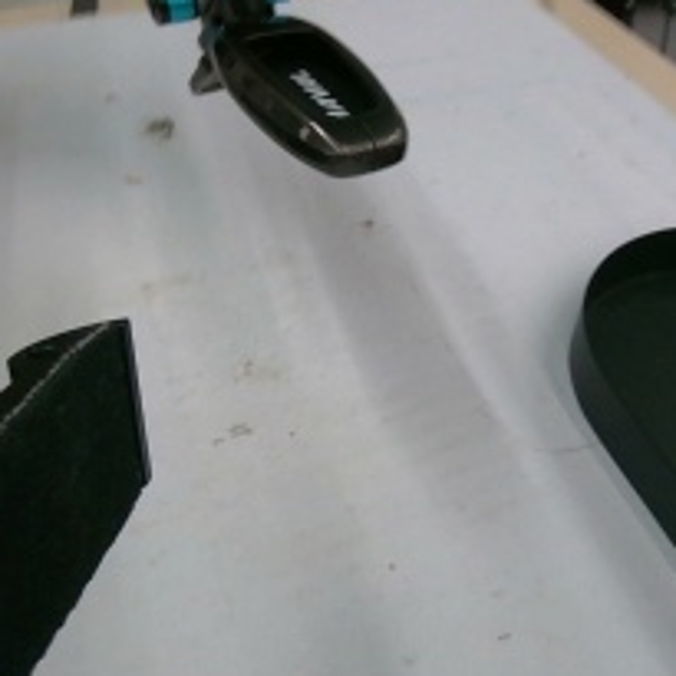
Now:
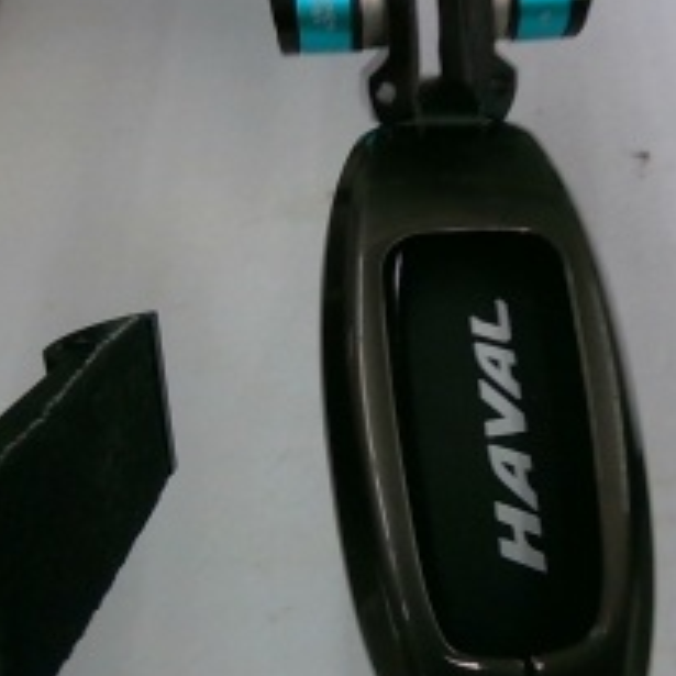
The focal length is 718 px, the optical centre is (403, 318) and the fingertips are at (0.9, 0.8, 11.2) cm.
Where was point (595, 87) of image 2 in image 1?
[326, 192]
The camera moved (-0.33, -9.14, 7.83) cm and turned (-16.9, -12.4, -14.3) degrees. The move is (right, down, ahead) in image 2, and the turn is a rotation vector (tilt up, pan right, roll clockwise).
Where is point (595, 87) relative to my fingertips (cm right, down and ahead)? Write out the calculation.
Same point in image 1: (326, 192)
Lens distortion: small
Corrected for the turn = (326, 192) rotated by (16.9, 12.4, 14.3) degrees = (548, -42)
Parallax in y = -42 - 87 = -129 px
Pixels from centre = -42 - 318 = -360 px
Depth = (focal length * move down - pixels from centre * move ahead) / parallax = (718 * (-9.14) - (-360) * 7.83) / (-129) = (-6562.52 - (-2818.8)) / (-129) = -3743.72 / (-129) = 29.0 cm
Right of the camera = (x - centre x) * depth / focal length = (595 - 403) * 29.0 / 718 = 7.8 cm
Down from the camera = (y - centre y) * depth / focal length = (87 - 318) * 29.0 / 718 = -9.3 cm
From the fingertips = (right, down, depth) - fingertips = (7.8, -9.3, 29.0) - (0.9, 0.8, 11.2) = (6.9, -10.1, 17.8) cm
Between the fingers? no
